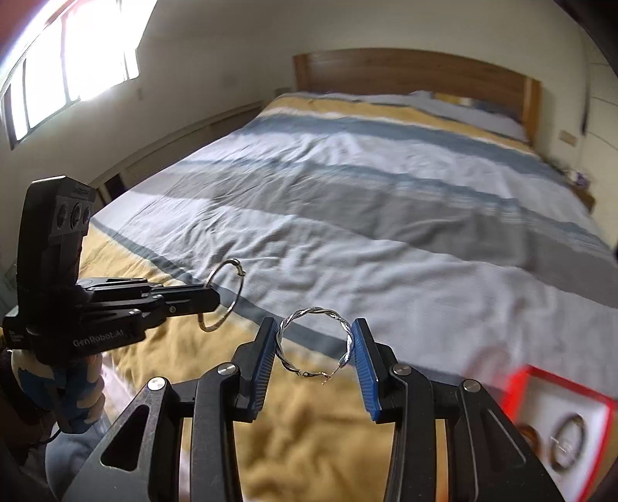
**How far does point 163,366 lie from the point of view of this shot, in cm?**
22.3 cm.

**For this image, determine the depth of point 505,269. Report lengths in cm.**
26.3 cm.

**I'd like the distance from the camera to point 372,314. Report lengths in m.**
0.270 m.

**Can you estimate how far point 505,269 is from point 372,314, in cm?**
21.5 cm.

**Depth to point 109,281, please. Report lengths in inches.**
5.8 in.

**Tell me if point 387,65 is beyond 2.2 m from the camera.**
No.

